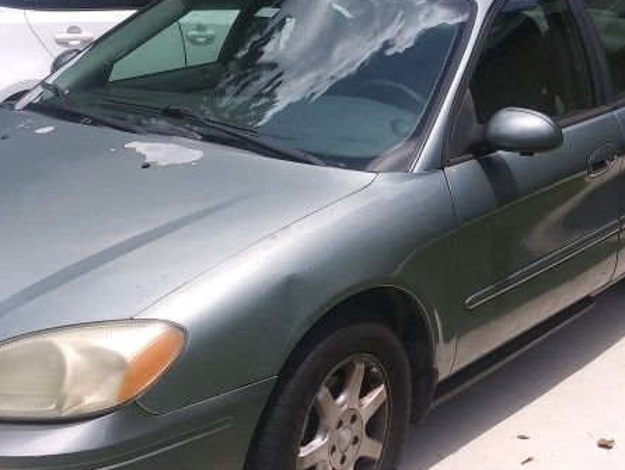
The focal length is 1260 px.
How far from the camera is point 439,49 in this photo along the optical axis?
4.11m

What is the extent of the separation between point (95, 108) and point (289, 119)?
29.2 inches

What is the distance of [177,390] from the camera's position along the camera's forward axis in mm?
2940

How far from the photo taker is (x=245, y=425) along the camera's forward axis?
123 inches

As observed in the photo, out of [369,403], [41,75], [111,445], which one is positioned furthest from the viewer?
[41,75]

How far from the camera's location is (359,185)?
11.9 feet

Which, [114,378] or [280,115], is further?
[280,115]

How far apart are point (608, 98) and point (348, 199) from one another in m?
1.67

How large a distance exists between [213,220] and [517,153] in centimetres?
117

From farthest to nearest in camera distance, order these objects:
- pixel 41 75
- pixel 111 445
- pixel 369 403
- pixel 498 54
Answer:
1. pixel 41 75
2. pixel 498 54
3. pixel 369 403
4. pixel 111 445

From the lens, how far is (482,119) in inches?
161

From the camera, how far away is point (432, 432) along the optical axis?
447cm

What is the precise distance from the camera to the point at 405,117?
155 inches

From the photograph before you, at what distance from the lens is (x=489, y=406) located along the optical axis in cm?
471

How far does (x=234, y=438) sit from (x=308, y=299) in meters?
0.41

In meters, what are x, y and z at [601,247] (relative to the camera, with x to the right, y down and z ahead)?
(1.07, 0.05, 4.69)

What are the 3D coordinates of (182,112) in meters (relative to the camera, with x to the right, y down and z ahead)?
(-0.43, -0.40, 4.11)

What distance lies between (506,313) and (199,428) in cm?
147

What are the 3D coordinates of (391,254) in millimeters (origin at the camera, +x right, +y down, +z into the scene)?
(220, 55, 3517)

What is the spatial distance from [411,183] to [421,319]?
0.40m

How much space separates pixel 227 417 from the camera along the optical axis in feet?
10.0

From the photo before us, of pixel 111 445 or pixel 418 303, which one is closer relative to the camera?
pixel 111 445

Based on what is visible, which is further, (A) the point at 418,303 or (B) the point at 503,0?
(B) the point at 503,0
